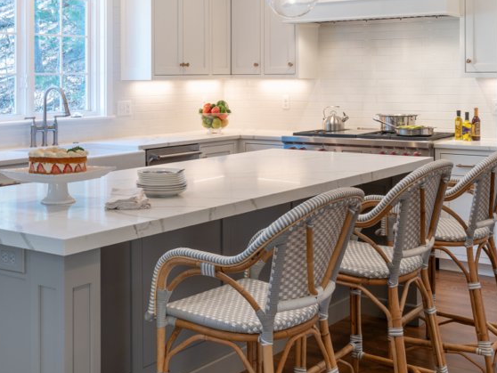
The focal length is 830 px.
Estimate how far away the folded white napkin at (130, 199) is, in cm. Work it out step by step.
Edges: (105, 203), (149, 201)
Real span ≈ 15.0 cm
Span in the image = √((149 - 105)² + (203 - 201)²) = 44 px
Distance = focal length × real span / span in the image = 830 × 15.0 / 44 = 283.0 cm
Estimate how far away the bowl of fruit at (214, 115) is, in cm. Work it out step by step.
Edges: (198, 112), (230, 112)
Real span ≈ 26.9 cm
Span in the image = 230 - 198 = 32 px
Distance = focal length × real span / span in the image = 830 × 26.9 / 32 = 697.7 cm
